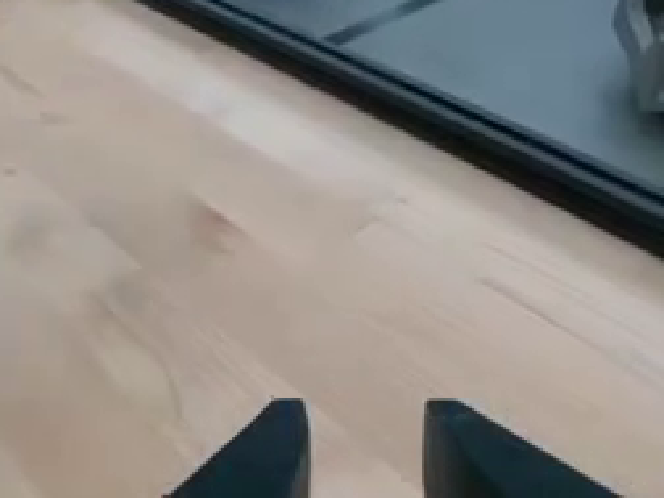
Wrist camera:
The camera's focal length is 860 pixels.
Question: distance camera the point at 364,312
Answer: ~34.4 centimeters.

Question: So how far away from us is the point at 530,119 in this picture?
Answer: ~212.0 centimeters.

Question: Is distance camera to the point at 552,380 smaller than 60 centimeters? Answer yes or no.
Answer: Yes.

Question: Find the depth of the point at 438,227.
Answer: ~38.6 centimeters.

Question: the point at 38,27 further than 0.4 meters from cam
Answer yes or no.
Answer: Yes.

